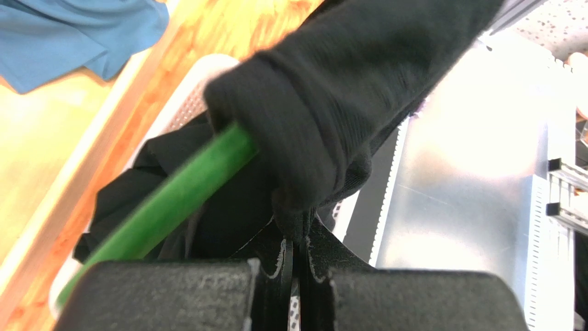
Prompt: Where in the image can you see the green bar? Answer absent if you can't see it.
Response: (179, 199)

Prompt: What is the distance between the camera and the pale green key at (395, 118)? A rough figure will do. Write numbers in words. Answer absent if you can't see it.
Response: absent

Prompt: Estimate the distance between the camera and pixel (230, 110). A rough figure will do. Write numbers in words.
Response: Eight centimetres.

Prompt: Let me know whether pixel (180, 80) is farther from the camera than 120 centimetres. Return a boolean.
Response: False

